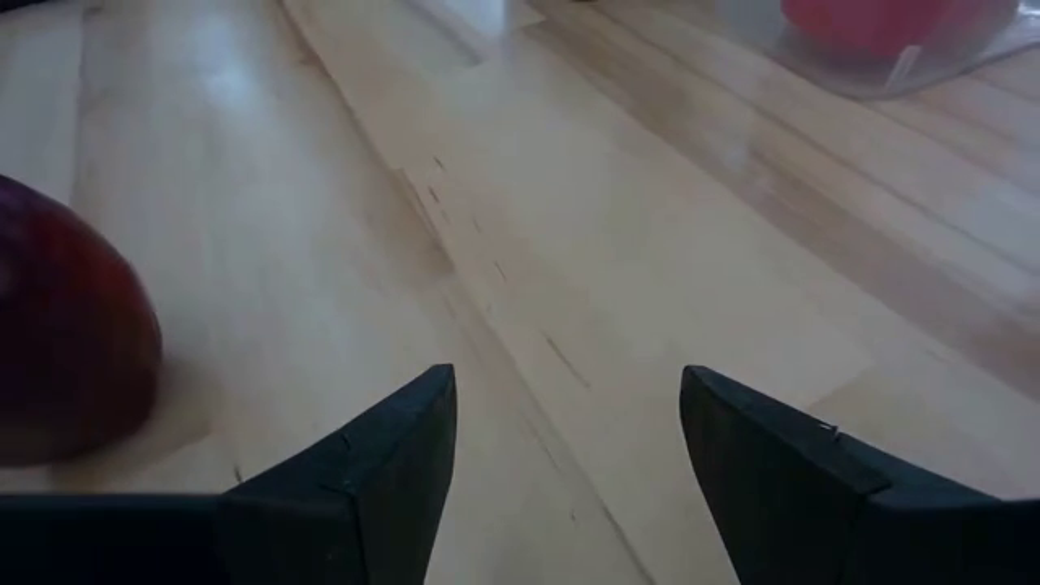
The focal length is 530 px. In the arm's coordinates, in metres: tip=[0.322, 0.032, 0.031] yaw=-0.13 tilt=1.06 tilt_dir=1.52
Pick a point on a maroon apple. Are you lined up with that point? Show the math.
Maroon apple: at (82, 340)
Going straight down, the gripper lands at: (586, 472)
Error right in the picture ~ -0.128 m
Error up in the picture ~ 0.022 m
Picture right, in the arm's axes = (cos(yaw), sin(yaw)) = (cos(-0.13), sin(-0.13)) = (0.992, -0.130)
Picture up, in the arm's axes = (-sin(yaw), cos(yaw)) = (0.130, 0.992)
Move = error right * picture right + error up * picture up = -0.128 * (0.992, -0.130) + 0.022 * (0.130, 0.992) = (-0.124, 0.038) m
Target = tip + move = (0.322, 0.032) + (-0.124, 0.038) = (0.198, 0.070) m
Distance to move = sqrt((-0.124)**2 + 0.038**2) = 0.130 m
Lined up (within 0.02 m)? 0.130 >= 0.02, so no
